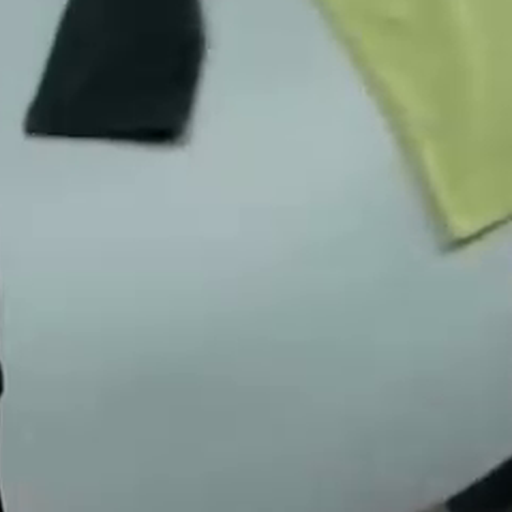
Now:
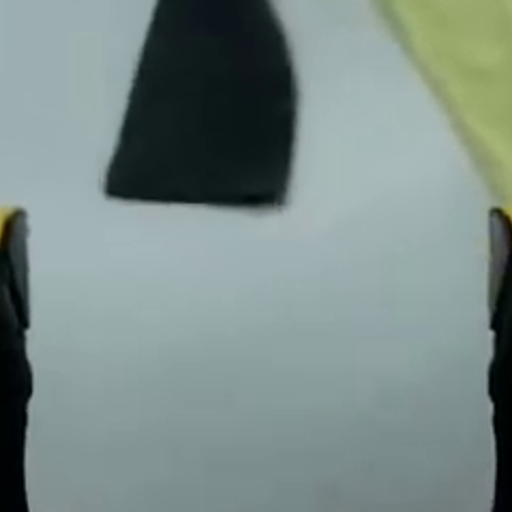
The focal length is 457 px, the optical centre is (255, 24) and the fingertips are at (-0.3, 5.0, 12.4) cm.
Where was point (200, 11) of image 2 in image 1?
out of view
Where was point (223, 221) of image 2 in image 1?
[129, 156]
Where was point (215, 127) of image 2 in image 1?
[125, 70]
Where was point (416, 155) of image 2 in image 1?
[319, 98]
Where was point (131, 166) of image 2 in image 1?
[49, 107]
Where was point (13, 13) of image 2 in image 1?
out of view
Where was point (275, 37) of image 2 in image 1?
out of view
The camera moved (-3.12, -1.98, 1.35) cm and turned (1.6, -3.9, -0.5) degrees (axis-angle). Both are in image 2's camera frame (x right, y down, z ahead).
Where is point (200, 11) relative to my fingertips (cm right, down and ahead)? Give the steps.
Match in image 1: out of view, so can't triangulate
Depth by eye ≈ 26.3 cm
Right of the camera = (x − centre x) × depth / focal length = (200 − 255) × 26.3 / 457 = -3.2 cm
Down from the camera = (y − centre y) × depth / focal length = (11 − 24) × 26.3 / 457 = -0.7 cm
From the fingertips = (right, down, depth) − fingertips = (-3.2, -0.7, 26.3) − (-0.3, 5.0, 12.4) = (-2.9, -5.7, 13.9) cm
Between the fingers? no
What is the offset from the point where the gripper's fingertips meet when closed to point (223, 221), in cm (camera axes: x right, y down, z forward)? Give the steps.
Match in image 1: (129, 156)
Lens distortion: too large to triangulate
Depth by eye ≈ 18.7 cm
Right of the camera ≈ -1.4 cm
Down from the camera ≈ 8.7 cm
From the fingertips = (right, down, depth) − fingertips = (-1.4, 8.7, 18.7) − (-0.3, 5.0, 12.4) = (-1.1, 3.7, 6.3) cm
Between the fingers? no
